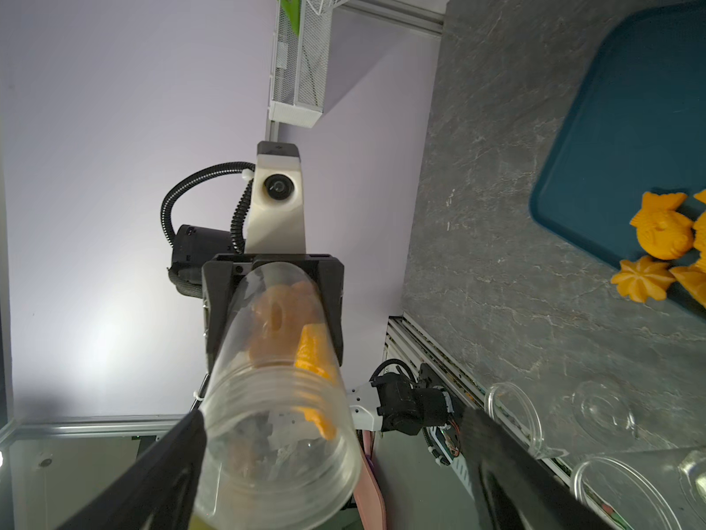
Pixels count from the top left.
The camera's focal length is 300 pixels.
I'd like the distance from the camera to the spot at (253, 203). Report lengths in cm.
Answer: 20.9 centimetres.
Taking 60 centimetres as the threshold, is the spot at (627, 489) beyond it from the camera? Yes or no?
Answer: No.
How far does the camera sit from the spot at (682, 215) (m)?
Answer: 0.282 metres.
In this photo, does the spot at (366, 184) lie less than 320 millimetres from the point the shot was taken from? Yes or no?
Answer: No.
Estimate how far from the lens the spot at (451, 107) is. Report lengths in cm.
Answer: 64.1 centimetres.
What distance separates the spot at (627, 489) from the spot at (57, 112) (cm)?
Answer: 103.9 centimetres.
